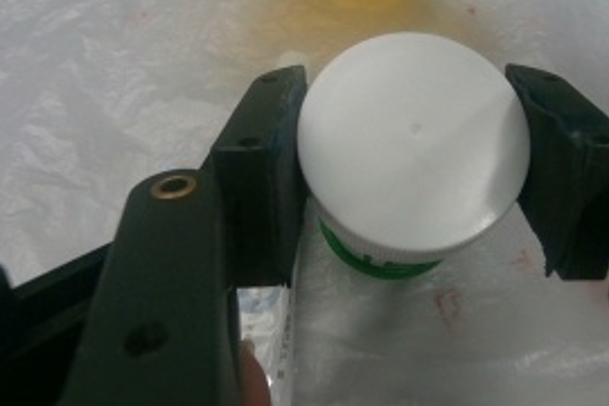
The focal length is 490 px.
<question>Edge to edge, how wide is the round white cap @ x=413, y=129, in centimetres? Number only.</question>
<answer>4.4</answer>
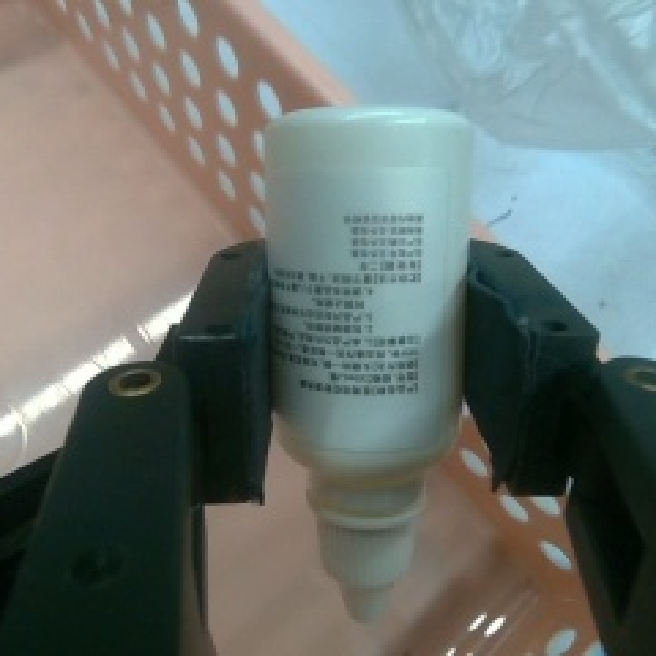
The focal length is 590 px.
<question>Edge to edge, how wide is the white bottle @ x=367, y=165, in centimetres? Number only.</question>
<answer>3.1</answer>
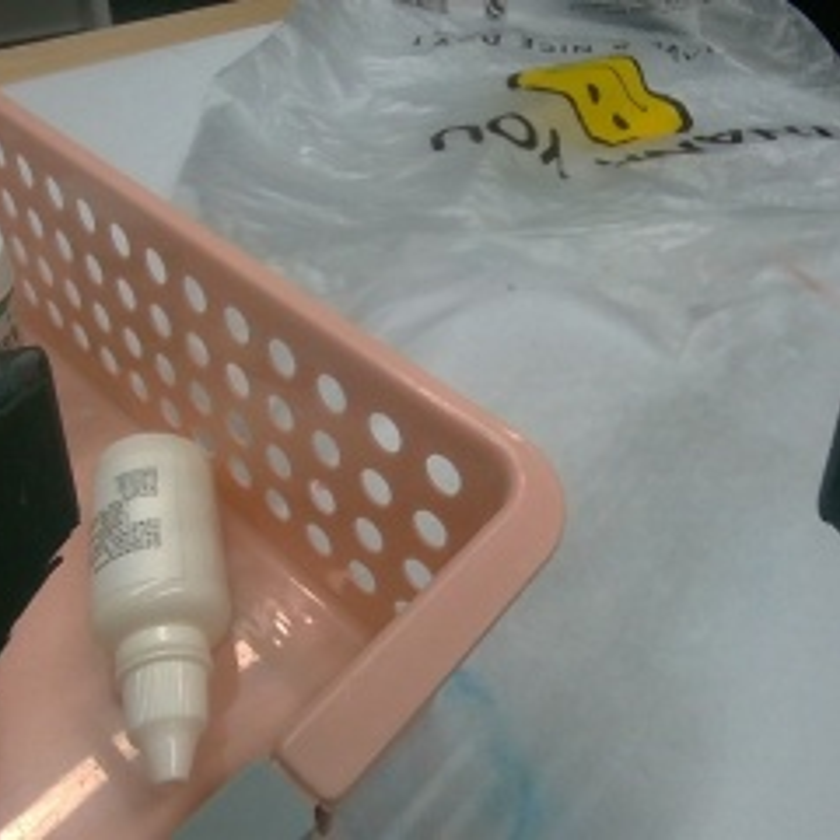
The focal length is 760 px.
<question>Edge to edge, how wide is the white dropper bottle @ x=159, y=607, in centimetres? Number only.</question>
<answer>2.8</answer>
